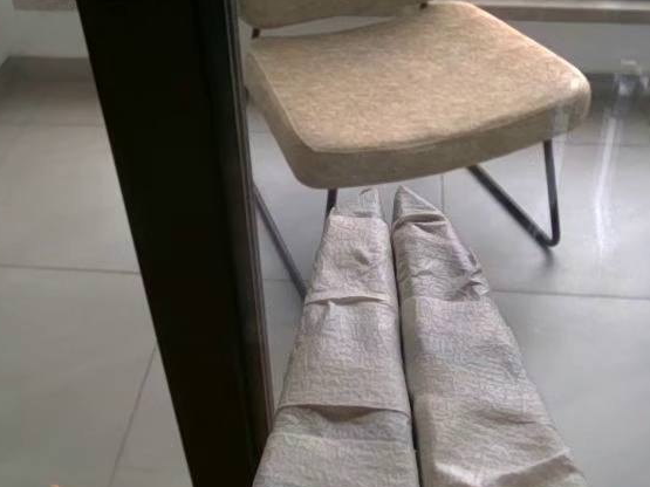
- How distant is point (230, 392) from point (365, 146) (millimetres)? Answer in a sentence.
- Point (365, 146) and point (230, 392) are 676mm apart.
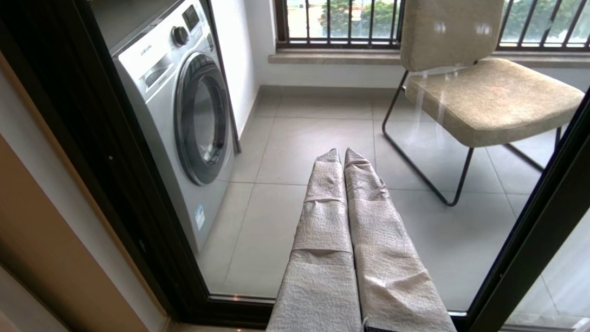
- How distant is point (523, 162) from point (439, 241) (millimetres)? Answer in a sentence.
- Point (439, 241) and point (523, 162) are 682mm apart.
